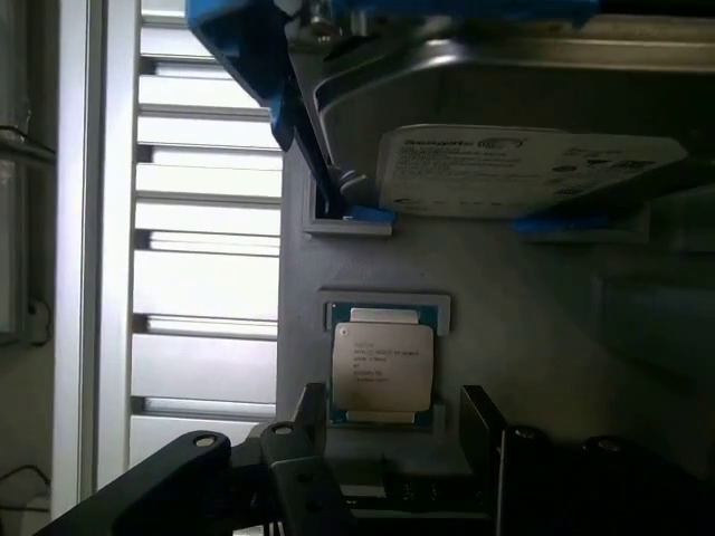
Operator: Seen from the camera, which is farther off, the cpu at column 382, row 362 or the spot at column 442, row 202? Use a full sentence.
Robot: Of the cpu at column 382, row 362 and the spot at column 442, row 202, the one farther from the camera is the cpu at column 382, row 362.
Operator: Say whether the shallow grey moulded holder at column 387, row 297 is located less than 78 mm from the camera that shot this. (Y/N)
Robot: N.
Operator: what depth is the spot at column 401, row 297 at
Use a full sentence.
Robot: From where the picture was taken, the spot at column 401, row 297 is about 188 mm away.
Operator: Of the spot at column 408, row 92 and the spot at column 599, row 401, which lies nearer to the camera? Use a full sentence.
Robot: Of the spot at column 408, row 92 and the spot at column 599, row 401, the camera is closer to the spot at column 408, row 92.
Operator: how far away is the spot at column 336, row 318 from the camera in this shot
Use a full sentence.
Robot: The spot at column 336, row 318 has a depth from the camera of 188 mm.
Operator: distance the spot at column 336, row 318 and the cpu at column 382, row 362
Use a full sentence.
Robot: The straight-line distance between the spot at column 336, row 318 and the cpu at column 382, row 362 is 27 mm.
